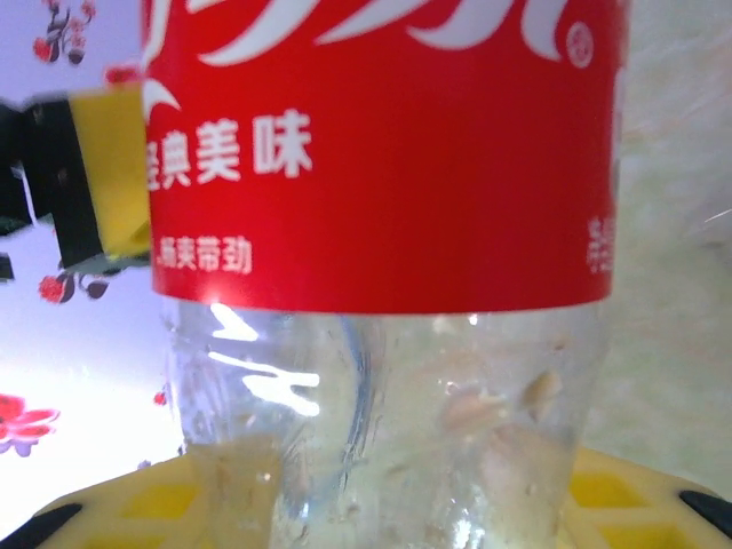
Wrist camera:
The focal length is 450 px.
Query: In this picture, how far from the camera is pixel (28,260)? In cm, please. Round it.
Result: 46 cm
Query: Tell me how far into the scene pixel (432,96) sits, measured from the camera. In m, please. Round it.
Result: 0.06 m
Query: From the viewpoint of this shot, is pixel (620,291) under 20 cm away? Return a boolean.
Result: false
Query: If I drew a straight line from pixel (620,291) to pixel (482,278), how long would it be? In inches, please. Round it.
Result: 10 in
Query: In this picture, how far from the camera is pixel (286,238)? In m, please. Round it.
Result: 0.06 m
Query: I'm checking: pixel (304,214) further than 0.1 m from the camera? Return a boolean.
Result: false
